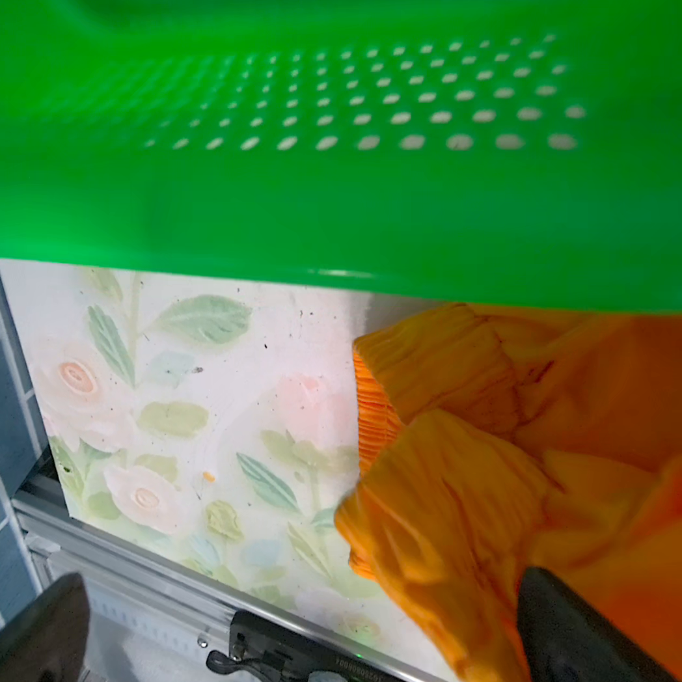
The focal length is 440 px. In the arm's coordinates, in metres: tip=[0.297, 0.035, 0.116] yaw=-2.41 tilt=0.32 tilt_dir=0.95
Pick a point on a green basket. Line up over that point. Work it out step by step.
Green basket: pixel (137, 68)
Going straight down, the gripper lands at: (365, 370)
Error right in the image ≈ -0.084 m
Error up in the image ≈ 0.089 m
Image right, in the arm's axes = (cos(yaw), sin(yaw)) = (cos(-2.41), sin(-2.41)) = (-0.744, -0.668)
Image up, in the arm's axes = (-sin(yaw), cos(yaw)) = (0.668, -0.744)
Move = error right × image right + error up × image up = -0.084 × (-0.744, -0.668) + 0.089 × (0.668, -0.744) = (0.122, -0.010) m
New position = tip + move = (0.297, 0.035) + (0.122, -0.010) = (0.419, 0.025) m
Length of the move = √(0.122² + (-0.010)²) = 0.122 m
Already lined up (within 0.02 m)? 0.122 ≥ 0.02, so no
